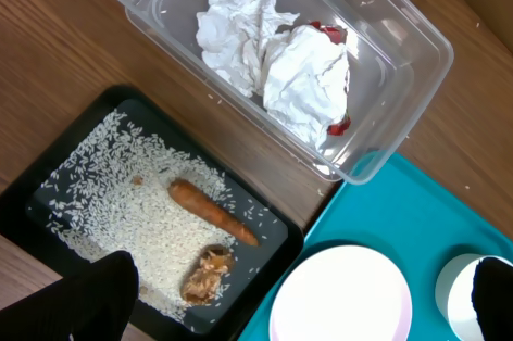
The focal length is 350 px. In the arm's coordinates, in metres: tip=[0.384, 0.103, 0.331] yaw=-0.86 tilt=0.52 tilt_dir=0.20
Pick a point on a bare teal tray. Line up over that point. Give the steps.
Bare teal tray: at (396, 215)
Going straight down, the gripper lands at: (228, 172)
Offset right in the image ~ 0.219 m
Offset up in the image ~ -0.059 m
Image right, in the arm's axes = (cos(yaw), sin(yaw)) = (cos(-0.86), sin(-0.86)) = (0.652, -0.758)
Image up, in the arm's axes = (-sin(yaw), cos(yaw)) = (0.758, 0.652)
Move = offset right * image right + offset up * image up = 0.219 * (0.652, -0.758) + (-0.059) * (0.758, 0.652) = (0.098, -0.204) m
Target = tip + move = (0.384, 0.103) + (0.098, -0.204) = (0.482, -0.101) m
Distance to move = sqrt(0.098**2 + (-0.204)**2) = 0.226 m
Lined up to begin with (within 0.02 m)? 0.226 >= 0.02, so no
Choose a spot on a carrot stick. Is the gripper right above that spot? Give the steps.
Carrot stick: at (188, 196)
Going straight down, the gripper lands at: (228, 172)
Offset right in the image ~ -0.044 m
Offset up in the image ~ -0.024 m
Image right, in the arm's axes = (cos(yaw), sin(yaw)) = (cos(-0.86), sin(-0.86)) = (0.652, -0.758)
Image up, in the arm's axes = (-sin(yaw), cos(yaw)) = (0.758, 0.652)
Move = offset right * image right + offset up * image up = -0.044 * (0.652, -0.758) + (-0.024) * (0.758, 0.652) = (-0.047, 0.018) m
Target = tip + move = (0.384, 0.103) + (-0.047, 0.018) = (0.337, 0.121) m
Distance to move = sqrt((-0.047)**2 + 0.018**2) = 0.050 m
Lined up (within 0.02 m)? 0.050 >= 0.02, so no
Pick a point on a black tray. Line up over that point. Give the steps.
Black tray: at (21, 210)
Going straight down, the gripper lands at: (228, 172)
Offset right in the image ~ -0.211 m
Offset up in the image ~ -0.038 m
Image right, in the arm's axes = (cos(yaw), sin(yaw)) = (cos(-0.86), sin(-0.86)) = (0.652, -0.758)
Image up, in the arm's axes = (-sin(yaw), cos(yaw)) = (0.758, 0.652)
Move = offset right * image right + offset up * image up = -0.211 * (0.652, -0.758) + (-0.038) * (0.758, 0.652) = (-0.166, 0.135) m
Target = tip + move = (0.384, 0.103) + (-0.166, 0.135) = (0.218, 0.238) m
Distance to move = sqrt((-0.166)**2 + 0.135**2) = 0.214 m
Lined up to begin with (within 0.02 m)? 0.214 >= 0.02, so no
